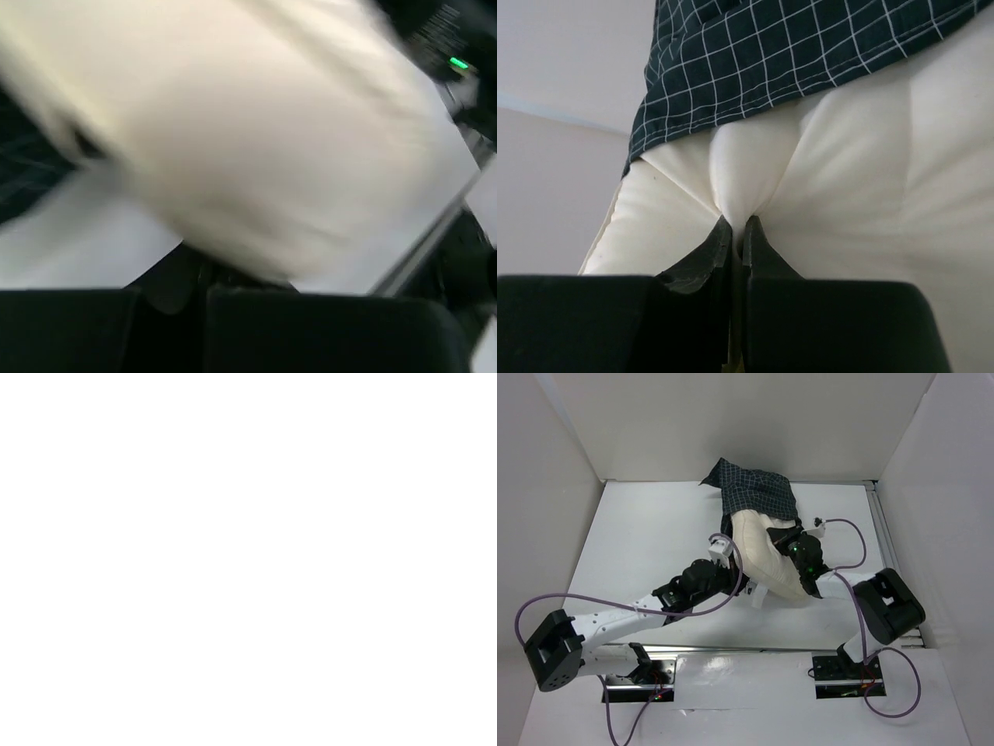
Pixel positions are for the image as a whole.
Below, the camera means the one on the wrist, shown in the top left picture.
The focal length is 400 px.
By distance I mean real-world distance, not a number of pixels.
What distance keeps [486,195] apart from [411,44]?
0.427 m

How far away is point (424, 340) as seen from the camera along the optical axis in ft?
0.100

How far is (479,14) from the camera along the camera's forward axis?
0.178 m

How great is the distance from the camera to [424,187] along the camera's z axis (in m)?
0.488

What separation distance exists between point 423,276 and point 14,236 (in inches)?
15.36

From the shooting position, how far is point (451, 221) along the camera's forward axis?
19.27 inches

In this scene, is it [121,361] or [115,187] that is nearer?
[121,361]

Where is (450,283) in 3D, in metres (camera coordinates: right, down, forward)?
(0.218, 0.104, 0.434)

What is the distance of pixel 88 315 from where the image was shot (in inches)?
1.25

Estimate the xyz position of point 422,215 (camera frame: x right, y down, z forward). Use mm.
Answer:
(203, 34, 471)

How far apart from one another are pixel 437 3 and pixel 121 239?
0.240 m

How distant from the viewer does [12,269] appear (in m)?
0.246

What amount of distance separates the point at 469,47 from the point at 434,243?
0.320m

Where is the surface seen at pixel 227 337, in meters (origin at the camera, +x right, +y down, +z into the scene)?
(-0.002, 0.012, 0.031)

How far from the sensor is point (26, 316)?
0.102ft

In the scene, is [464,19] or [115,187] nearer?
[464,19]

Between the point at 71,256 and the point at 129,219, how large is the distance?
0.047m

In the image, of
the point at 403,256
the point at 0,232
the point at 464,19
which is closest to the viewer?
the point at 464,19

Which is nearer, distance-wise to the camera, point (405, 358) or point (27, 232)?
point (405, 358)

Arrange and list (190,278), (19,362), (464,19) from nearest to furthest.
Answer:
(19,362) → (190,278) → (464,19)

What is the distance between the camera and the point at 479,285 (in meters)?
0.407

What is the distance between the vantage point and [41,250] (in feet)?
0.844

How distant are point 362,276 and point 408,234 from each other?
0.092 metres
